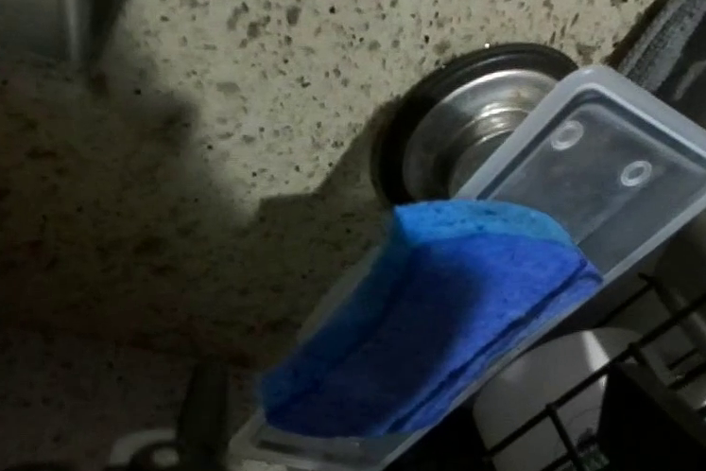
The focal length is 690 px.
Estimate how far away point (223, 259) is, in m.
0.303
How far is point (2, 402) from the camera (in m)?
0.286
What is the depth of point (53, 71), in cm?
22.2
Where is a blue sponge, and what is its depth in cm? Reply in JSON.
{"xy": [480, 270], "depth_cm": 20.1}
